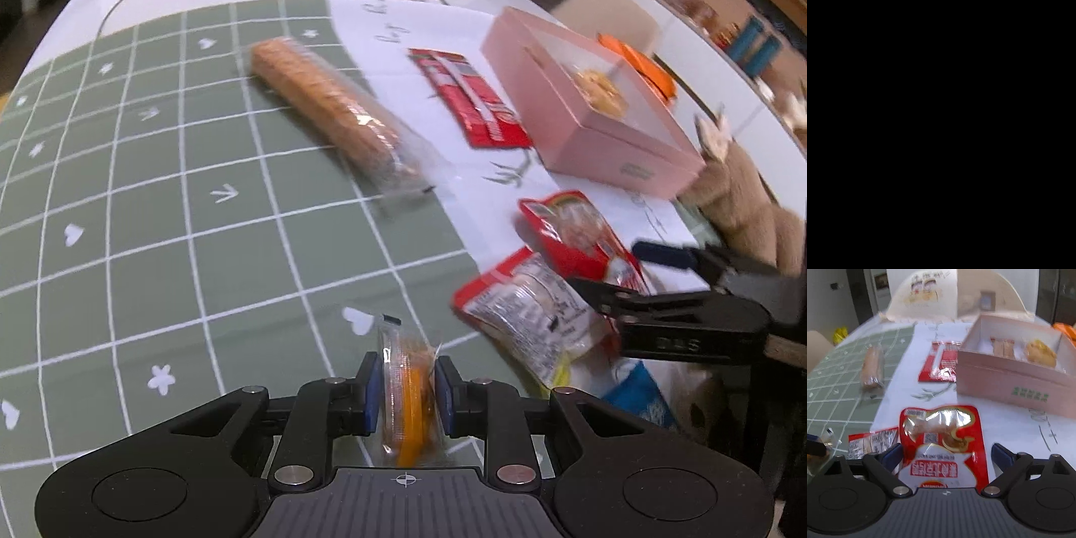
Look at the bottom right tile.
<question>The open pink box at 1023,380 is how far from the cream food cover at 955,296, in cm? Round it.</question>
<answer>43</answer>
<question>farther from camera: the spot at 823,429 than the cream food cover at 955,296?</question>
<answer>No.</answer>
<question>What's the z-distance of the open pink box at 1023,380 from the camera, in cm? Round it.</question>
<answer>16</answer>
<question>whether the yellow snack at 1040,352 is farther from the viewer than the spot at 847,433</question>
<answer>Yes.</answer>
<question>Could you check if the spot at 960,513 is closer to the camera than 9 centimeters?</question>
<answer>Yes.</answer>
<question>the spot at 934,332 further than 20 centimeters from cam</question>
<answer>Yes.</answer>
